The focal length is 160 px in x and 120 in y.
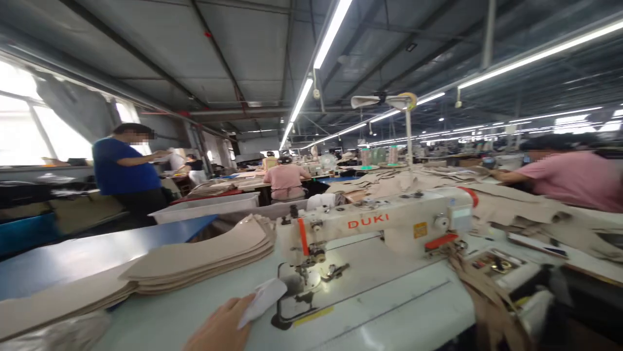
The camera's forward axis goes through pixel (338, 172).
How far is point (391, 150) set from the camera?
2.450ft

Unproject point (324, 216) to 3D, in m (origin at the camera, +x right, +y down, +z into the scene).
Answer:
(-0.032, 0.133, 0.356)

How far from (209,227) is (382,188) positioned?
1.177 metres

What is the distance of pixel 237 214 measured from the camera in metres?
1.131

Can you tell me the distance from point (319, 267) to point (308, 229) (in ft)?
0.718

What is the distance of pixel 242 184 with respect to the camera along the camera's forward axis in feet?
6.240

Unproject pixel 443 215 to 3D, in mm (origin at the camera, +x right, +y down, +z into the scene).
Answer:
(287, 157, 428)

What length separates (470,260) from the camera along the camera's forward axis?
0.416 metres

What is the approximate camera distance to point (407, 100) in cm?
70.4

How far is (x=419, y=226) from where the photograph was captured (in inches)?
16.39

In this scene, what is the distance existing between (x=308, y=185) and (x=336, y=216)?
76.20 inches

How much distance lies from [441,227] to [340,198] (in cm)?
87.8

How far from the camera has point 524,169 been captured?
1.224 m

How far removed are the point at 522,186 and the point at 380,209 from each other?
72.60 inches

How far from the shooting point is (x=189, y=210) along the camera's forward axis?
1.155 metres

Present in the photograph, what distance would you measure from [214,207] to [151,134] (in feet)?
4.818

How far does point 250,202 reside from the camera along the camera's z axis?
1.368 metres

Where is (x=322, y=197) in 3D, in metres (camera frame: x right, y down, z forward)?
(-0.133, 0.258, 1.253)
